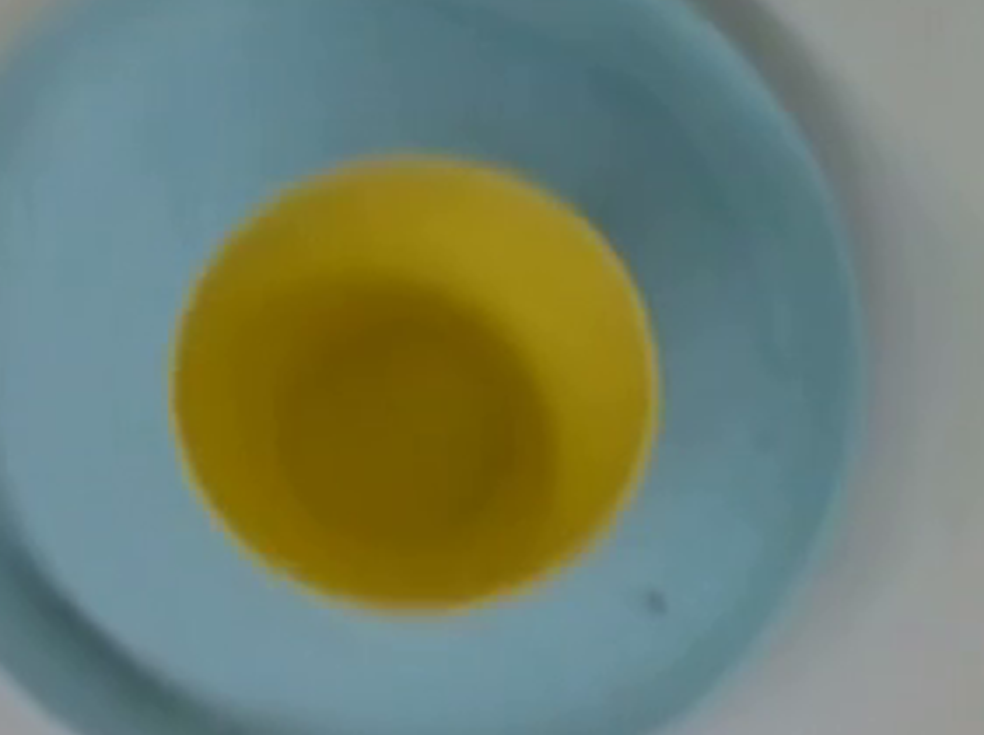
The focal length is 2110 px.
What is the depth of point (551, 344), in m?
0.405
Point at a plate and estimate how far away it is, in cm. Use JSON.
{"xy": [33, 306], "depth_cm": 40.3}
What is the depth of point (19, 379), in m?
0.402
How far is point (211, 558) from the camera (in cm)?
40.2
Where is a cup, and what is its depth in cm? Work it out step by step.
Pixel: (407, 379)
Opposite edges: (173, 385), (656, 385)
Apparent span = 656 - 173 = 483 px
Actual span ≈ 9.2 cm
Distance from the camera = focal length * actual span / apparent span = 2110 * 9.2 / 483 = 40.2 cm
